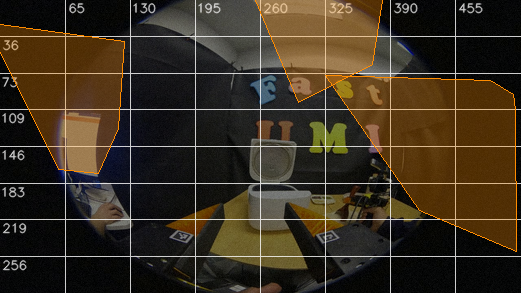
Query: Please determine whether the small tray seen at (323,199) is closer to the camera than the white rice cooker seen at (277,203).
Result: no
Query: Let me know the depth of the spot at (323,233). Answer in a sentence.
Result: From the lens, the spot at (323,233) is about 2.6 inches away.
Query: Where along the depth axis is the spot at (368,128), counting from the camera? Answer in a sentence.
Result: The spot at (368,128) lies at roughly 33.6 inches from the camera.
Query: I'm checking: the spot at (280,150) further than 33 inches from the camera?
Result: no
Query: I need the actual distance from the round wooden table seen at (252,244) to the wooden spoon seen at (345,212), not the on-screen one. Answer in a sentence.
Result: Between the round wooden table seen at (252,244) and the wooden spoon seen at (345,212), the distance is 14.3 inches.
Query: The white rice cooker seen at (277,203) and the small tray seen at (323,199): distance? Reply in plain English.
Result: Straight-line distance, the white rice cooker seen at (277,203) to the small tray seen at (323,199): 20.8 inches.
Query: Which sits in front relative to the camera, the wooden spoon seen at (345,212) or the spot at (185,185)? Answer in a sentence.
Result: For the wooden spoon seen at (345,212) versus the spot at (185,185), closer to the camera is the wooden spoon seen at (345,212).
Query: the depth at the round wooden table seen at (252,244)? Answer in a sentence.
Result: From where the picture was taken, the round wooden table seen at (252,244) is about 11.5 inches away.
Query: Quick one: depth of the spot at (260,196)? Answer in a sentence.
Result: The z-distance from the camera to the spot at (260,196) is 14.4 inches.
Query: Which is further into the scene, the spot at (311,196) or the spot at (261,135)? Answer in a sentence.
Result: Checking the spot at (311,196) against the spot at (261,135), the farther from the camera turns out to be the spot at (261,135).
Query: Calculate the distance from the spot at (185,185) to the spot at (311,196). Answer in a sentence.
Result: A string stretched from the spot at (185,185) to the spot at (311,196) would measure 34.3 inches.
